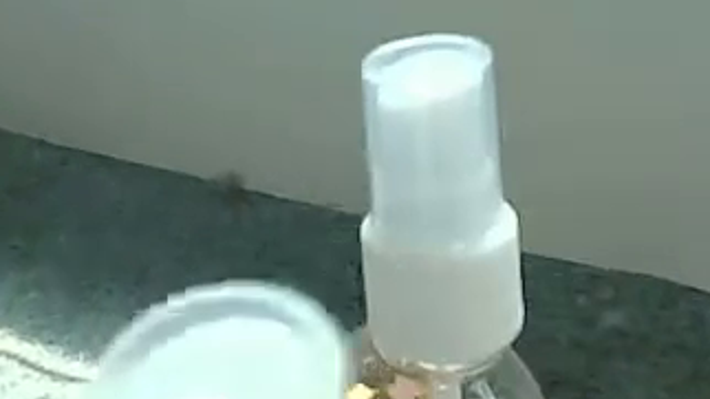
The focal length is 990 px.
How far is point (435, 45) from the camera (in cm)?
13.1
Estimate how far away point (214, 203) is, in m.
0.394
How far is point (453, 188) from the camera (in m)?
0.128
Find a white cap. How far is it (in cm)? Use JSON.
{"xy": [439, 232], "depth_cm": 13.1}
